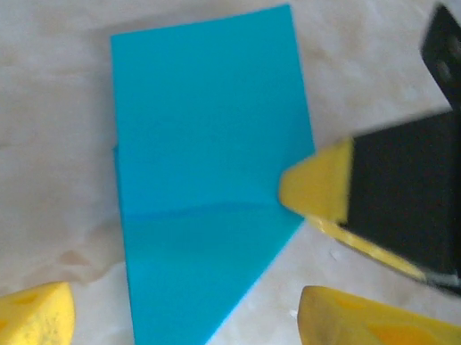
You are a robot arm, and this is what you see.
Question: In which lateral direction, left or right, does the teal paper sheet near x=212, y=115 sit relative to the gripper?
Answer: Right

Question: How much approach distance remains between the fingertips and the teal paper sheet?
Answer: 4.0 inches

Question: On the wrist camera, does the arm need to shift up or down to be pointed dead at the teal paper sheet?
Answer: Up

